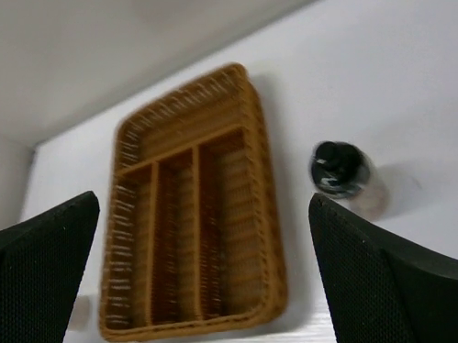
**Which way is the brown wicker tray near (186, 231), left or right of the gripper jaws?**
left

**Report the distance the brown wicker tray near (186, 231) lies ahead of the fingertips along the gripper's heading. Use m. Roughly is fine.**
0.19

